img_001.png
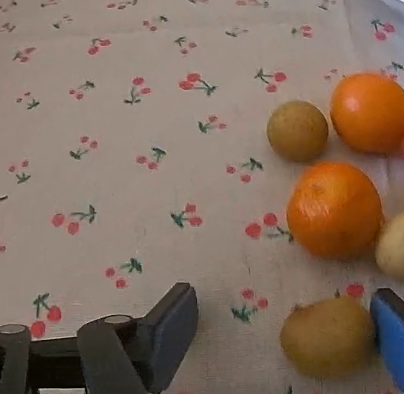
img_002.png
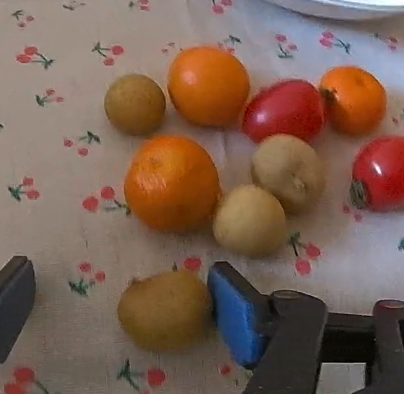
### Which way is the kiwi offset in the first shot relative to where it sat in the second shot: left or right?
Right

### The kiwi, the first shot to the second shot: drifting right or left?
Left

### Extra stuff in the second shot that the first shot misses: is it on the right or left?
Right

